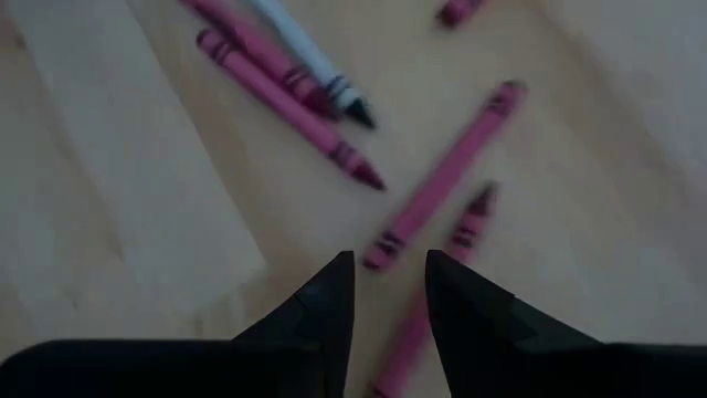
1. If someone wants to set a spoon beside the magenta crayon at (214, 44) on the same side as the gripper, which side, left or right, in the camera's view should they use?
Right
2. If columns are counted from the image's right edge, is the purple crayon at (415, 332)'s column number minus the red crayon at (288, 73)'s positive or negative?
Negative
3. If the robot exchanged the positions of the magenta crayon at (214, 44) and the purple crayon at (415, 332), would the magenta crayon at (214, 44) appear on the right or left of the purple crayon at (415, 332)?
Right
